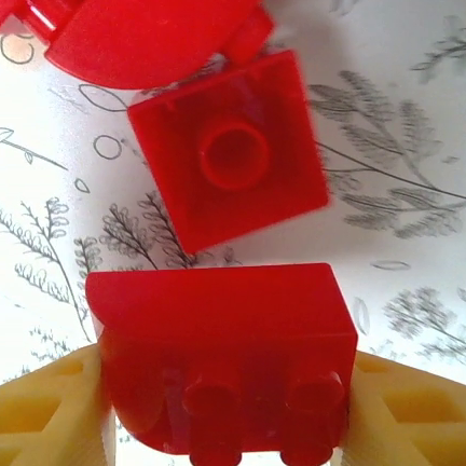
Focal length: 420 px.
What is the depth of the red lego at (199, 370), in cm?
7.7
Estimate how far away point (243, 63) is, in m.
0.071
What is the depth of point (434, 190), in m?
0.113
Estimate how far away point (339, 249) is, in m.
0.118
